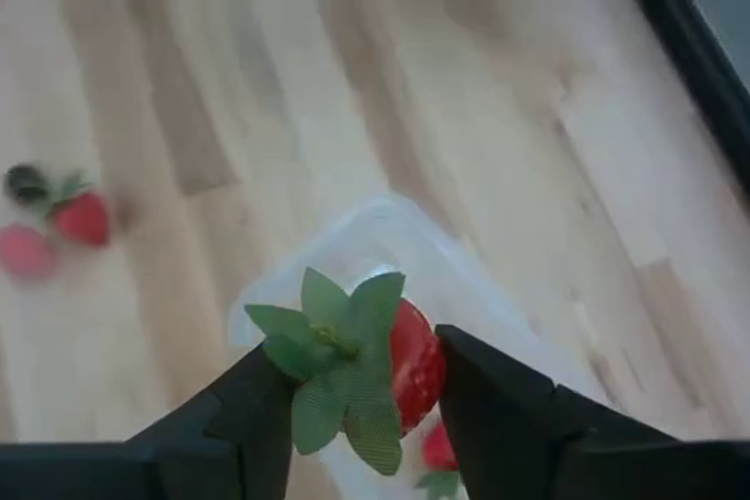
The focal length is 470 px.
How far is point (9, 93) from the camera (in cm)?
32.1
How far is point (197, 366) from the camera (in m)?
0.285
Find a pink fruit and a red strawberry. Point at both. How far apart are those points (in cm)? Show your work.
Pink fruit: pixel (22, 252), depth ≈ 29.5 cm
Red strawberry: pixel (416, 354), depth ≈ 8.9 cm
Gap in the image plane ≈ 20.8 cm
Depth gap = 29.5 − 8.9 = 20.6 cm
Straight-line distance = √(gap in the image plane² + depth gap²) = √(20.8² + 20.6²) = 29.3 cm
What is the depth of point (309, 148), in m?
0.316
